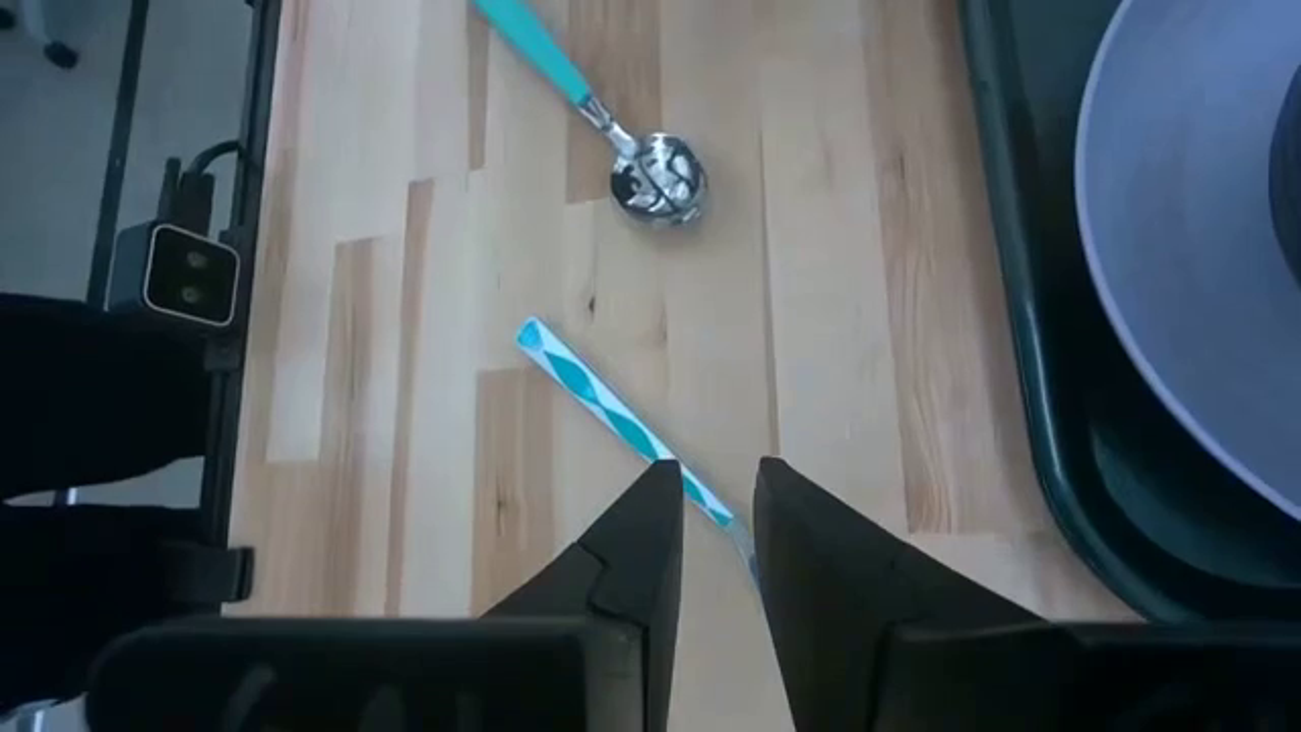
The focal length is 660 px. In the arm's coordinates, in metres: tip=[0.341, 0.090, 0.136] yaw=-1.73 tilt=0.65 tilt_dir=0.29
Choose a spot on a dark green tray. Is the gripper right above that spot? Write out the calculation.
Dark green tray: at (1186, 541)
Going straight down, the gripper lands at: (805, 500)
Gap right in the picture ≈ 0.117 m
Gap up in the picture ≈ -0.014 m
Picture right, in the arm's axes = (cos(yaw), sin(yaw)) = (cos(-1.73), sin(-1.73)) = (-0.159, -0.987)
Picture up, in the arm's axes = (-sin(yaw), cos(yaw)) = (0.987, -0.159)
Move = gap right × picture right + gap up × picture up = 0.117 × (-0.159, -0.987) + (-0.014) × (0.987, -0.159) = (-0.032, -0.113) m
Target = tip + move = (0.341, 0.090) + (-0.032, -0.113) = (0.309, -0.023) m
Length of the move = √((-0.032)² + (-0.113)²) = 0.117 m
Lined up (within 0.02 m)? 0.117 ≥ 0.02, so no
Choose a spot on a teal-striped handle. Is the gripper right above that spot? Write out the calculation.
Teal-striped handle: at (543, 59)
Going straight down, the gripper lands at: (805, 500)
Gap right in the picture ≈ -0.107 m
Gap up in the picture ≈ 0.201 m
Picture right, in the arm's axes = (cos(yaw), sin(yaw)) = (cos(-1.73), sin(-1.73)) = (-0.159, -0.987)
Picture up, in the arm's axes = (-sin(yaw), cos(yaw)) = (0.987, -0.159)
Move = gap right × picture right + gap up × picture up = -0.107 × (-0.159, -0.987) + 0.201 × (0.987, -0.159) = (0.215, 0.074) m
Target = tip + move = (0.341, 0.090) + (0.215, 0.074) = (0.556, 0.164) m
Length of the move = √(0.215² + 0.074²) = 0.227 m
Lined up (within 0.02 m)? 0.227 ≥ 0.02, so no
